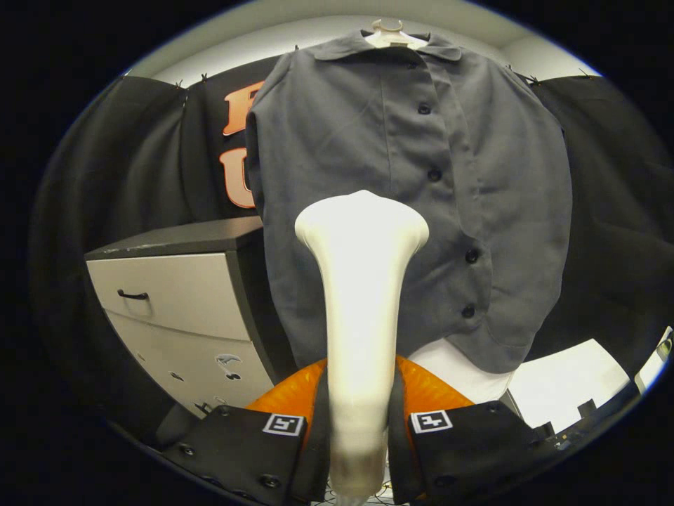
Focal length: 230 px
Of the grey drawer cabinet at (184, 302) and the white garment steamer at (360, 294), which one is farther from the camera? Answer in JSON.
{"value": "grey drawer cabinet"}
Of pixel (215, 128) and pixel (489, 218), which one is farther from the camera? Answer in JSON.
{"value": "pixel (215, 128)"}
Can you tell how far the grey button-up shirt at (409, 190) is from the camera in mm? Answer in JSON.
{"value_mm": 229}
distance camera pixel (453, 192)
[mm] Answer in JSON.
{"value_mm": 222}
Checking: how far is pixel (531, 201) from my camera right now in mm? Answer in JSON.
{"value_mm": 206}
